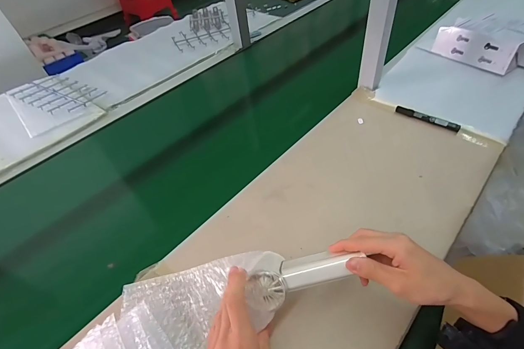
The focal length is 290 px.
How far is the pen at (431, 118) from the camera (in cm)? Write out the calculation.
Opposite edges: (395, 108), (459, 129)
True span across the view ≈ 14.4 cm
Apparent span = √((459 − 395)² + (129 − 108)²) = 67 px
Depth = focal length × true span ÷ apparent span = 290 × 14.4 ÷ 67 = 62.3 cm
